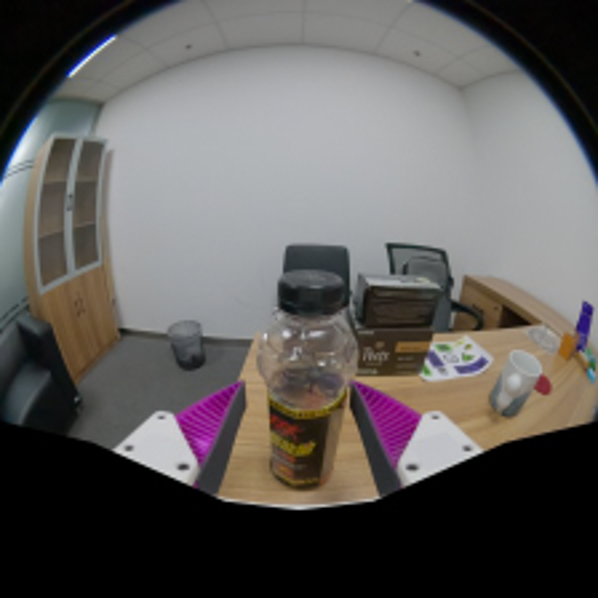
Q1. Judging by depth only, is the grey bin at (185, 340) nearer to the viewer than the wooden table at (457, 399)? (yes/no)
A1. no

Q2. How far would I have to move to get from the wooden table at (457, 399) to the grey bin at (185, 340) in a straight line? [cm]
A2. 158.1 cm

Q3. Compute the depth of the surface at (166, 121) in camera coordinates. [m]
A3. 1.187 m

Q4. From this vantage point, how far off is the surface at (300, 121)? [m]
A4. 1.265 m

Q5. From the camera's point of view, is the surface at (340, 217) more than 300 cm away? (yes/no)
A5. no

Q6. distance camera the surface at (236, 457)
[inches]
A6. 8.9 in

